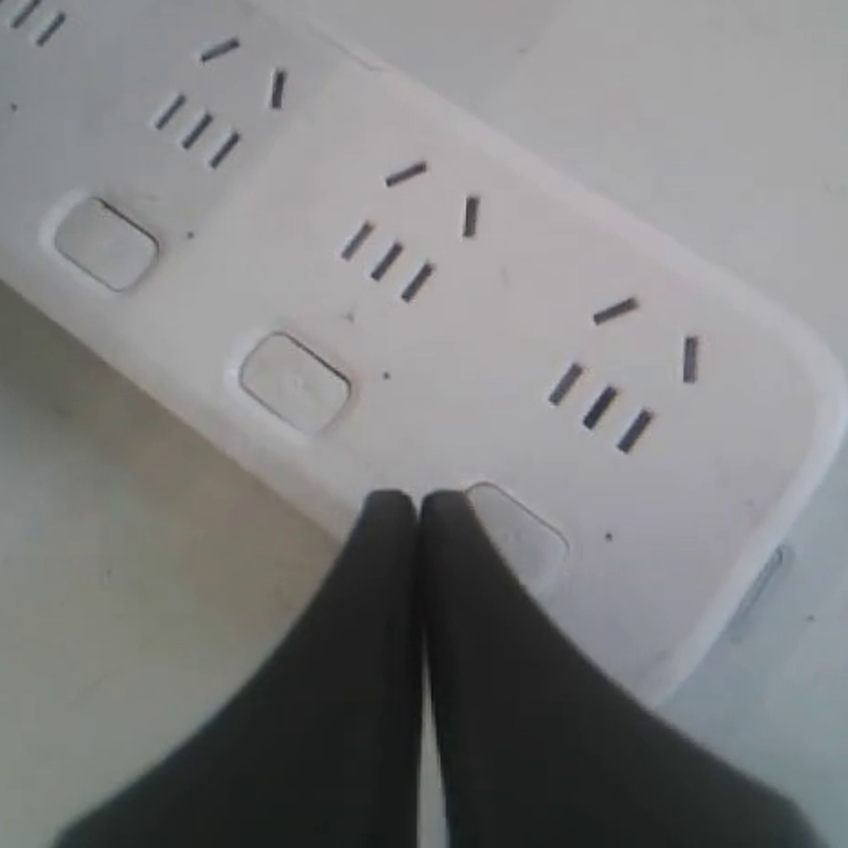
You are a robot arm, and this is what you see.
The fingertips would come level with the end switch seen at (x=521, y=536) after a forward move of 0.5 inches.
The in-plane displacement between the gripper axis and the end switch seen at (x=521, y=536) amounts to 0.7 inches to the right and 0.1 inches up.
